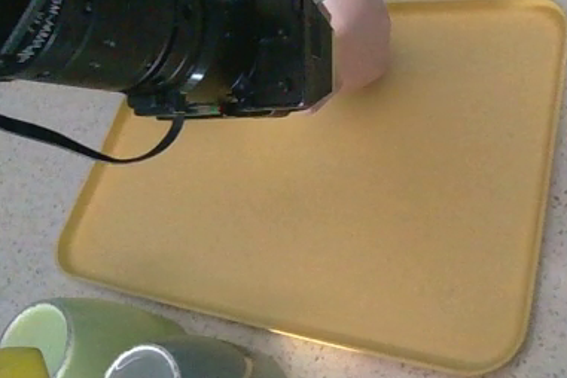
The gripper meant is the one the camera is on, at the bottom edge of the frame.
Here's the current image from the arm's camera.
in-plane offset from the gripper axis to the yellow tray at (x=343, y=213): Right 1 centimeter, then down 14 centimeters.
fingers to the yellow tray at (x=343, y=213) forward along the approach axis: 28 centimeters.
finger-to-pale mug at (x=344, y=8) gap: 30 centimeters.
